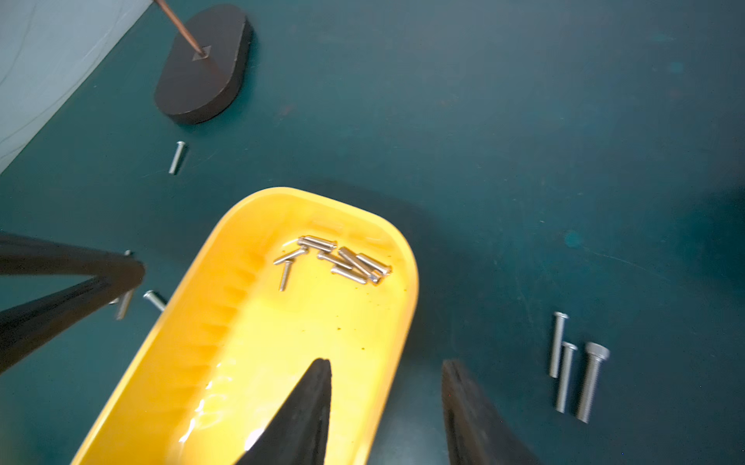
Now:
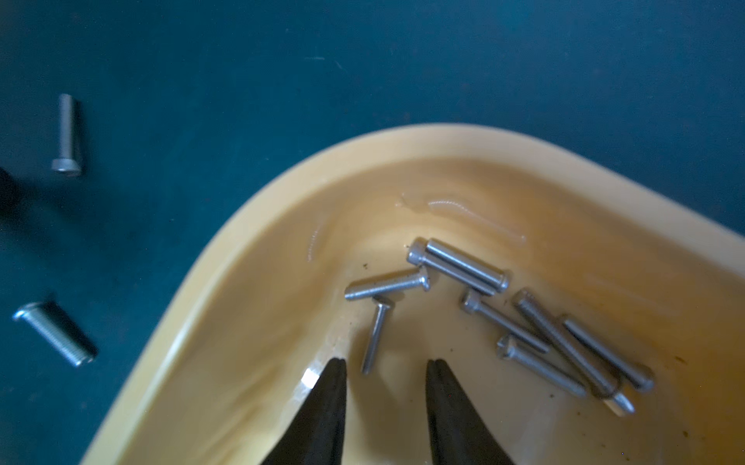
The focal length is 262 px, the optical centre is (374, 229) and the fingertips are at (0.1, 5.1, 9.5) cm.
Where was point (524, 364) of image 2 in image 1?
[341, 275]
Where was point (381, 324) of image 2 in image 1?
[287, 270]
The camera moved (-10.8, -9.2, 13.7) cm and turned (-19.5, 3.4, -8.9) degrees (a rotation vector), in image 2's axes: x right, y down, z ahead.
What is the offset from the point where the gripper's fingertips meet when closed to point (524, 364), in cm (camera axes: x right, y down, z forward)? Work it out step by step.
Match in image 1: (341, 275)
Lens distortion: small
Corrected for the turn = (341, 275) rotated by (19.5, -3.4, 8.9) degrees = (325, 178)
Disparity in x = 325 - 524 = -199 px
Pixels from centre = 325 - 374 = -49 px
Depth = (focal length * move right - pixels from centre * move ahead) / disparity = (262 * (-10.8) - (-49) * 13.7) / (-199) = (-2829.6 - (-671.3)) / (-199) = -2158.3 / (-199) = 10.8 cm
Right of the camera ~ 6.2 cm
Down from the camera ~ 5.2 cm
From the fingertips = (right, down, depth) - fingertips = (6.2, 5.2, 10.8) - (0.1, 5.1, 9.5) = (6.1, 0.1, 1.3) cm
Is that point where the fingertips would close? no
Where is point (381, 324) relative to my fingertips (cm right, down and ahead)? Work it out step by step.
Match in image 1: (287, 270)
Lens distortion: small
Corrected for the turn = (287, 270) rotated by (19.5, -3.4, 8.9) degrees = (270, 164)
Disparity in y = 164 - 324 = -160 px
Pixels from centre = 164 - 229 = -65 px
Depth = (focal length * move down - pixels from centre * move ahead) / disparity = (262 * (-9.2) - (-65) * 13.7) / (-160) = (-2410.4 - (-890.5)) / (-160) = -1519.9 / (-160) = 9.5 cm
Right of the camera ~ 0.3 cm
Down from the camera ~ 3.2 cm
From the fingertips = (right, down, depth) - fingertips = (0.3, 3.2, 9.5) - (0.1, 5.1, 9.5) = (0.2, -1.9, 0.0) cm
Is that point where the fingertips would close? maybe
